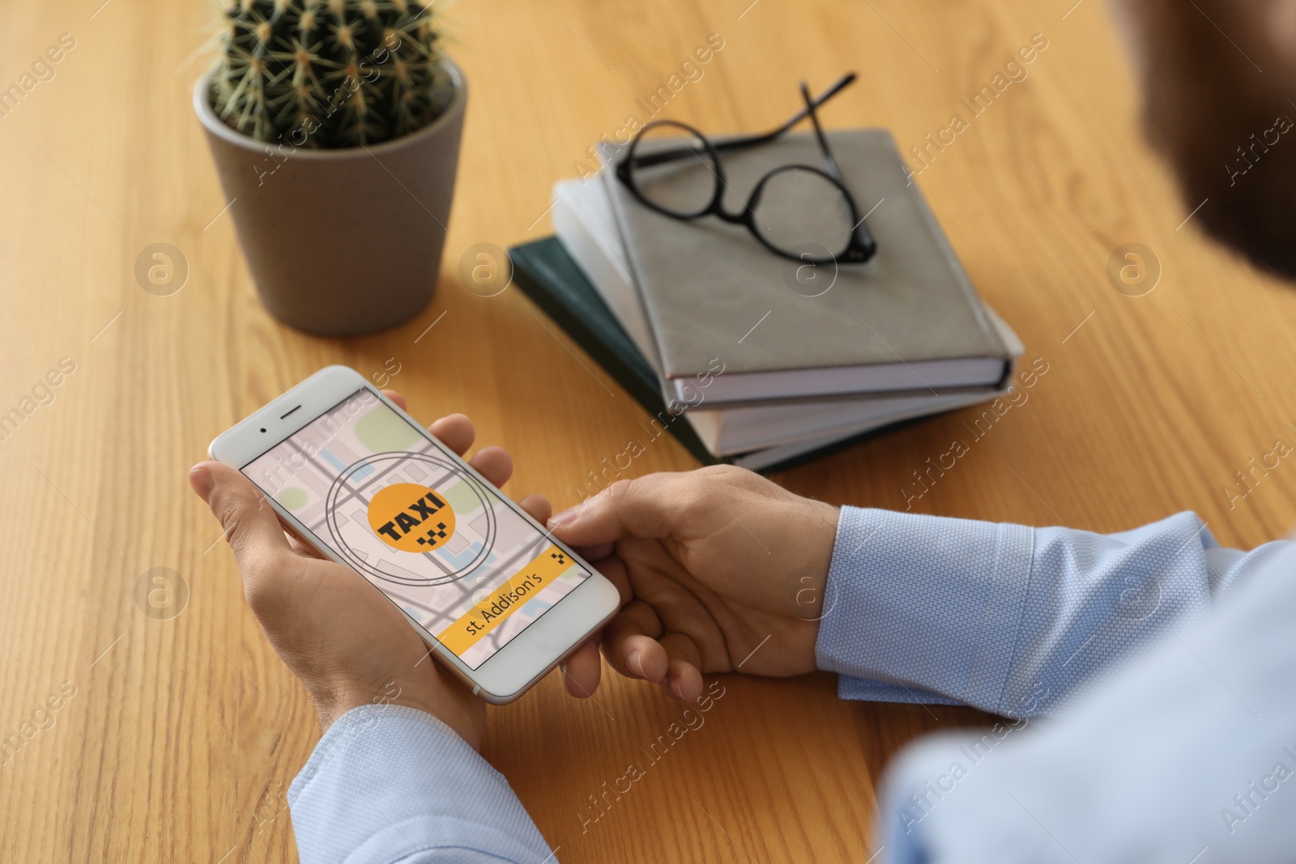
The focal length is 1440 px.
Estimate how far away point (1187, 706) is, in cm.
32.5
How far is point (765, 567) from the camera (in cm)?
49.4
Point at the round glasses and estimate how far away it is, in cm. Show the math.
Location: (770, 205)
Endpoints: (628, 153), (871, 233)
Apparent size = √((871 - 628)² + (233 - 153)²) = 256 px
True size ≈ 10.6 cm
Depth = focal length · true size / apparent size = 1440 · 10.6 / 256 = 59.6 cm
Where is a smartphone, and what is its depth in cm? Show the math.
Location: (419, 530)
Endpoints: (263, 410), (570, 650)
Apparent size = √((570 - 263)² + (650 - 410)²) = 390 px
True size ≈ 13.4 cm
Depth = focal length · true size / apparent size = 1440 · 13.4 / 390 = 49.5 cm
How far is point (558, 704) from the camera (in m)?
0.479
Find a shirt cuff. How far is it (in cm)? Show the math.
Location: (924, 608)
Endpoints: (820, 628), (1028, 585)
Apparent size = √((1028 - 820)² + (628 - 585)²) = 212 px
True size ≈ 7.2 cm
Depth = focal length · true size / apparent size = 1440 · 7.2 / 212 = 48.9 cm
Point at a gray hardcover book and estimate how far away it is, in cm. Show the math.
Location: (795, 324)
Endpoints: (632, 266), (993, 324)
Apparent size = √((993 - 632)² + (324 - 266)²) = 366 px
True size ≈ 14.1 cm
Depth = focal length · true size / apparent size = 1440 · 14.1 / 366 = 55.5 cm
